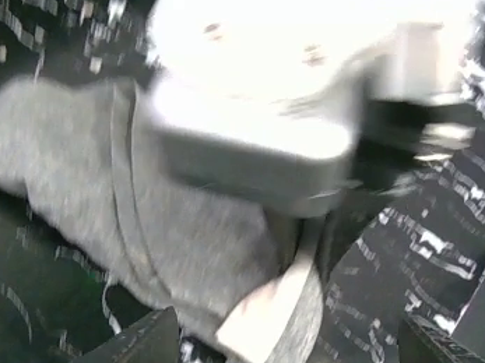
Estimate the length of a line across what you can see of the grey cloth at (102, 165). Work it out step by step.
Real size ~ 16.0 cm
Endpoints: (2, 92), (265, 284)
Size in pixels = sqrt((265 - 2)**2 + (284 - 92)**2) = 326 px
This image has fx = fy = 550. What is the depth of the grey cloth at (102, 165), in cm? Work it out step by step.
Depth = focal length * real size / size in pixels = 550 * 16.0 / 326 = 27.0 cm
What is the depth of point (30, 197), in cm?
24.8
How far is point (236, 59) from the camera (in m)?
0.105
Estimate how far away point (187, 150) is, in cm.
11.1
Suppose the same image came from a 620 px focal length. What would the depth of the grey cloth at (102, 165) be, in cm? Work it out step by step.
Depth = focal length * real size / size in pixels = 620 * 16.0 / 326 = 30.4 cm
